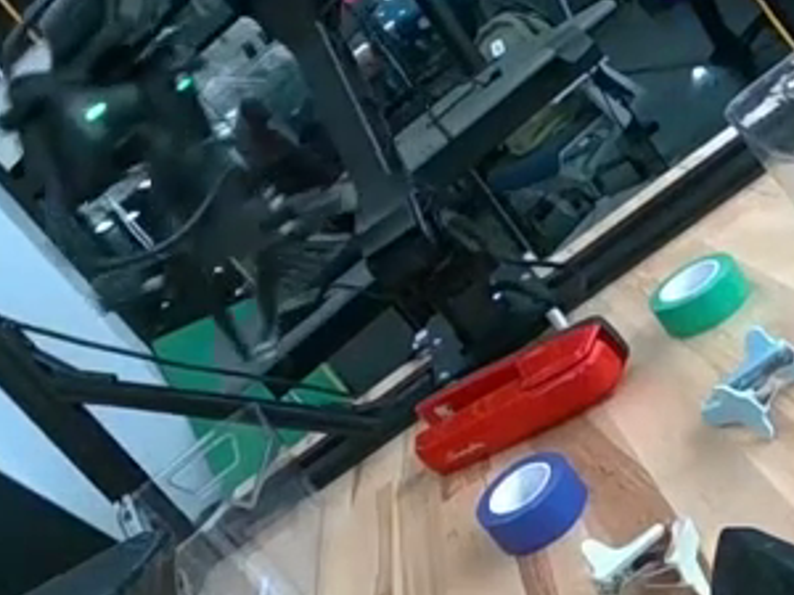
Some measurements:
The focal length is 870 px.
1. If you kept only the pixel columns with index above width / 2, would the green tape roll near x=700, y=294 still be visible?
yes
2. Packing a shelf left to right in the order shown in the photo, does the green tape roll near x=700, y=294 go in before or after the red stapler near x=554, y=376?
after
